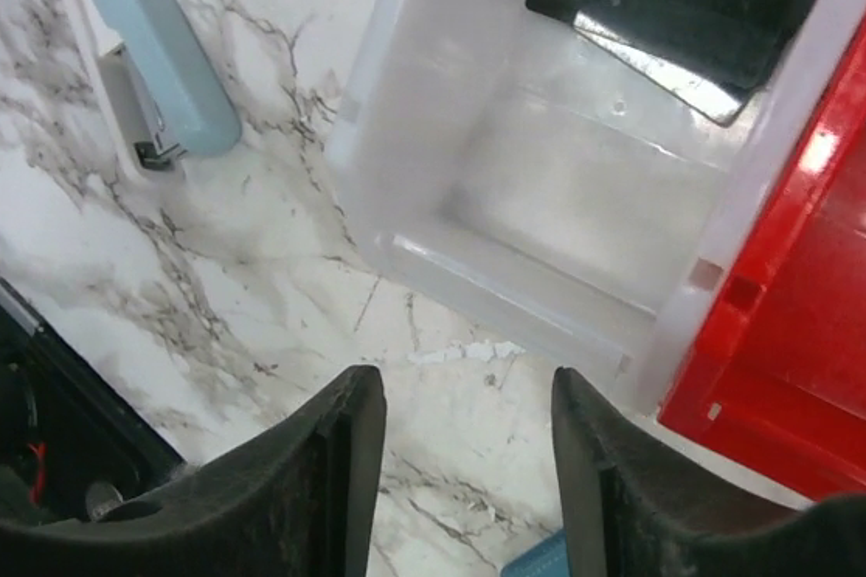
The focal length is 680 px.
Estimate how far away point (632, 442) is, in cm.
9.7
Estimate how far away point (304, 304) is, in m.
0.308
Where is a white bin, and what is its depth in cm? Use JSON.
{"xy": [551, 197], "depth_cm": 26.0}
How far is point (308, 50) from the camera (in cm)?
29.1
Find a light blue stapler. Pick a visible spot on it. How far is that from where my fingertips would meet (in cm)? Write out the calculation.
Where the fingertips would meet: at (466, 381), depth ≈ 14.9 cm
Light blue stapler: at (173, 120), depth ≈ 28.7 cm
Ahead = object depth - fingertip depth = 28.7 - 14.9 = 13.8 cm
Right of the fingertips ≈ -13.1 cm
Down from the fingertips ≈ -9.4 cm
Distance = sqrt(ahead^2 + right^2 + down^2) = sqrt(13.8^2 + (-13.1)^2 + (-9.4)^2) = 21.2 cm
